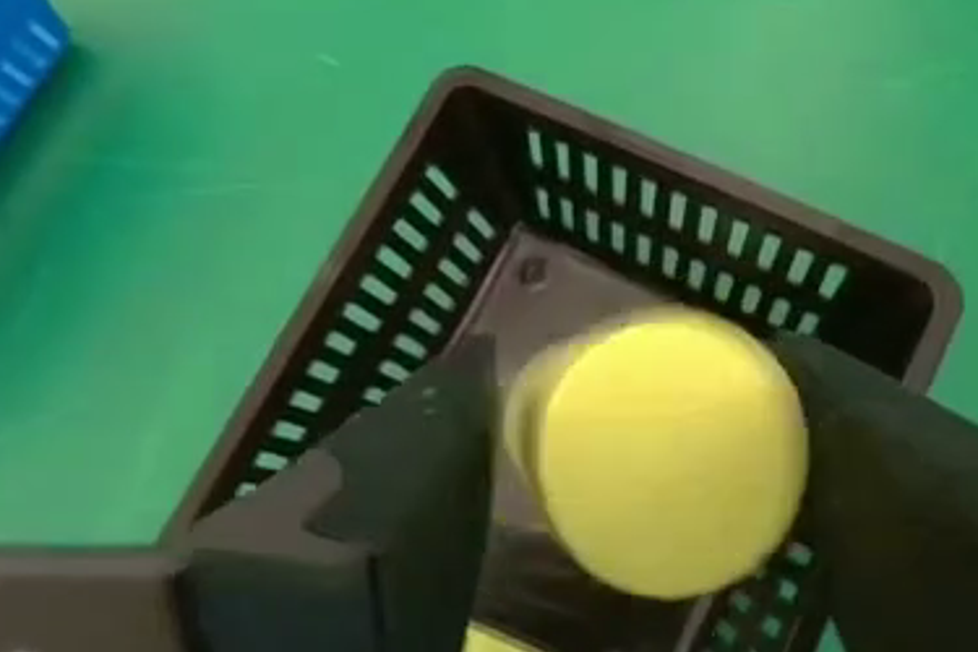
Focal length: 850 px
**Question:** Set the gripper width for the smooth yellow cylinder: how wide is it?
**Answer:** 1.1 inches

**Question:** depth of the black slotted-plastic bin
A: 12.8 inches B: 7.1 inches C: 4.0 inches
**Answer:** B

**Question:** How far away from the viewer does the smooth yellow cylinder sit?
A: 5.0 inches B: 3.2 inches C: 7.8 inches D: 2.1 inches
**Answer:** B

